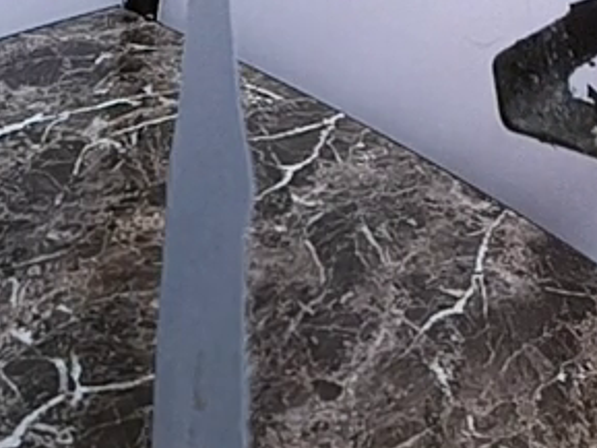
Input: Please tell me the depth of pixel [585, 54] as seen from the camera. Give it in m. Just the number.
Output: 0.133
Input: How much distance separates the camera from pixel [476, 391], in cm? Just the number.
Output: 41.5
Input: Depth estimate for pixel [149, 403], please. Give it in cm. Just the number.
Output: 34.6
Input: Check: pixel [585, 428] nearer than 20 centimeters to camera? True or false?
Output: False
